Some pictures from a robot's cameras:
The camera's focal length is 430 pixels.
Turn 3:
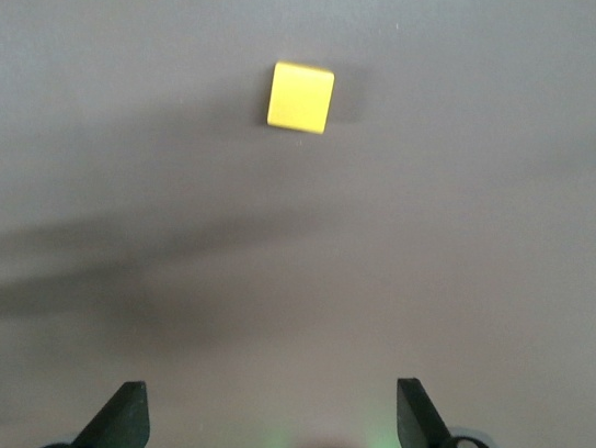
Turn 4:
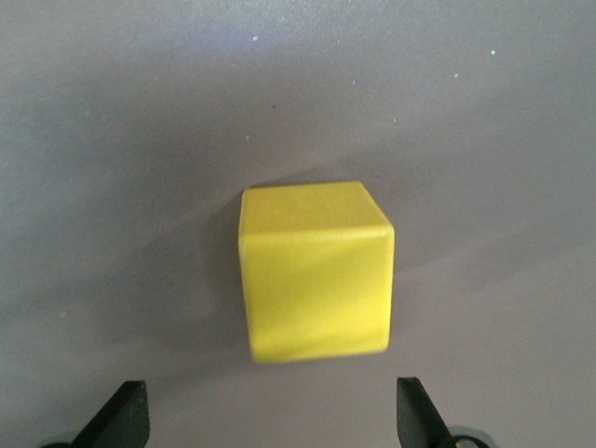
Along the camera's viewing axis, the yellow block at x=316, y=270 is 144 millimeters out.
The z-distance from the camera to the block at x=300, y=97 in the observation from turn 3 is 370 millimeters.
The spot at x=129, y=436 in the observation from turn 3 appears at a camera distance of 132 millimeters.
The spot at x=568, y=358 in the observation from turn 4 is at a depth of 234 millimeters.
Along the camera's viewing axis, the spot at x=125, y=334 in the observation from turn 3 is 517 millimeters out.
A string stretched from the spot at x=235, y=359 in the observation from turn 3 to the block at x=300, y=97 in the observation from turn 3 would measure 335 millimeters.
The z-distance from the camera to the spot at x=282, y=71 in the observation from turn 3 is 362 millimeters.
